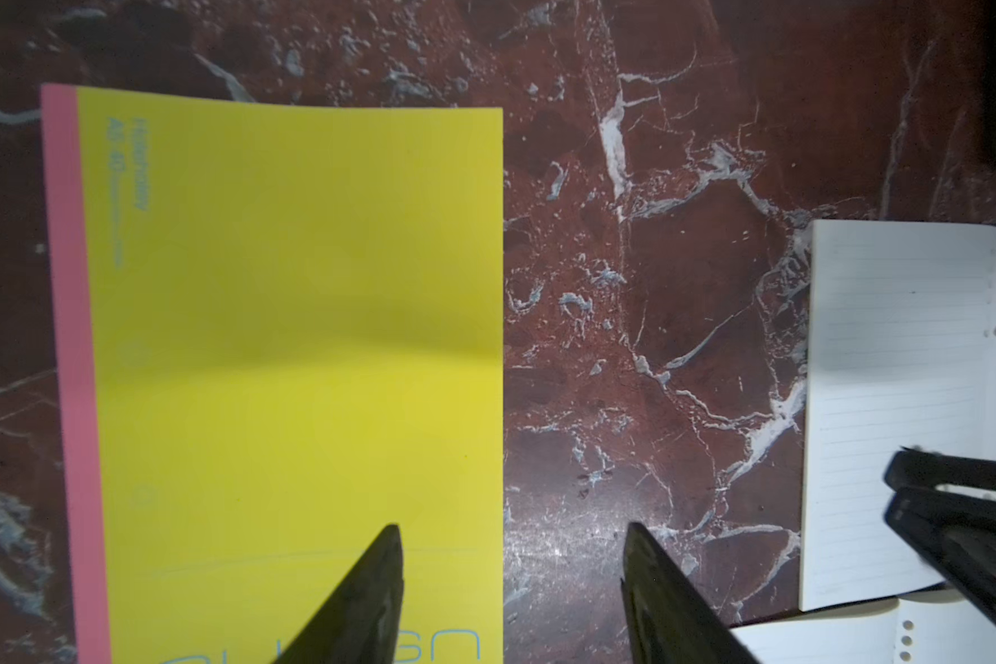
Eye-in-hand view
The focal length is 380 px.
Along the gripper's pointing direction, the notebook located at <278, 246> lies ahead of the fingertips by 8 centimetres.
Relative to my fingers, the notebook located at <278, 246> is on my left.
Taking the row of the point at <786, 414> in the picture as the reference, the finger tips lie below it.
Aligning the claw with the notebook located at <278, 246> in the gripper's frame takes 9 centimetres left and 5 centimetres up.
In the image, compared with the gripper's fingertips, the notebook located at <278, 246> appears higher.
